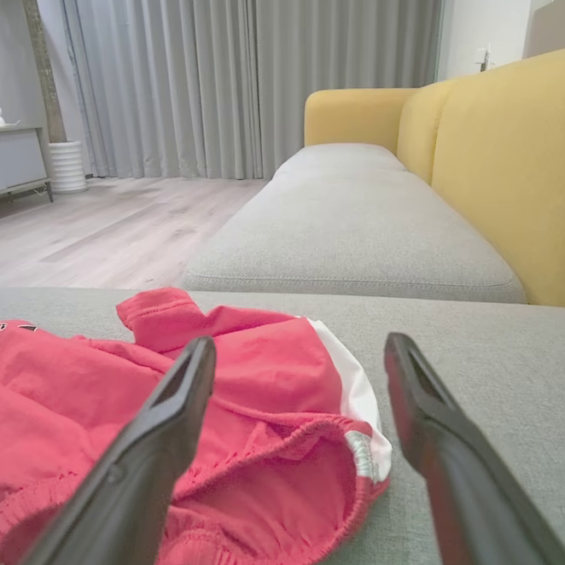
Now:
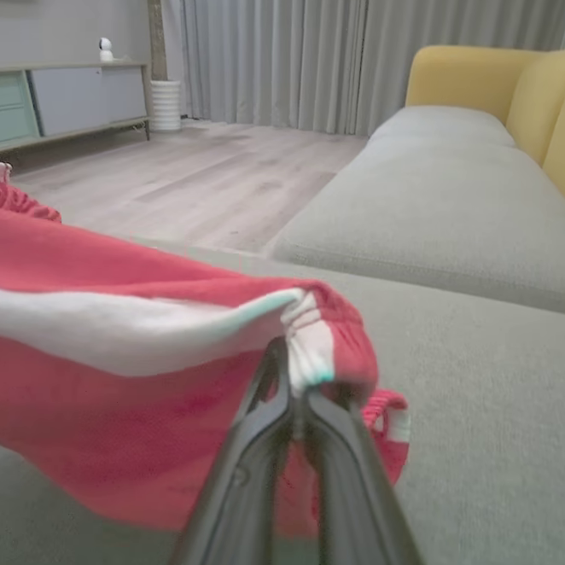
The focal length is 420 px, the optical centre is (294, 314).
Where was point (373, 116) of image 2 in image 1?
[277, 159]
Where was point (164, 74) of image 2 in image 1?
[62, 136]
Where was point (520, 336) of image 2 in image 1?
[412, 322]
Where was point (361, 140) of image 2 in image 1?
[267, 181]
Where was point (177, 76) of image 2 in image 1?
[76, 136]
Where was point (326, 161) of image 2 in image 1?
[237, 204]
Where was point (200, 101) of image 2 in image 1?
[105, 159]
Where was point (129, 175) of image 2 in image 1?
[32, 238]
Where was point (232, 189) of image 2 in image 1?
[144, 240]
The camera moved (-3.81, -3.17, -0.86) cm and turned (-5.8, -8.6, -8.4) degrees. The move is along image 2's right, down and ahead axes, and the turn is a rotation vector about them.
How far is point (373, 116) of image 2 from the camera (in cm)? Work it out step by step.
In image 1: (277, 159)
Lens distortion: small
Corrected for the turn = (277, 159) rotated by (5.8, 8.6, 8.4) degrees = (368, 111)
Disparity in x = 368 - 373 = -5 px, too small to triangulate
Estimated depth ~ 352.6 cm
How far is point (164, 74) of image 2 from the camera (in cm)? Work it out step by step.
In image 1: (62, 136)
Lens distortion: small
Corrected for the turn = (62, 136) rotated by (5.8, 8.6, 8.4) degrees = (159, 69)
Disparity in x = 159 - 164 = -5 px, too small to triangulate
Estimated depth ~ 326.4 cm
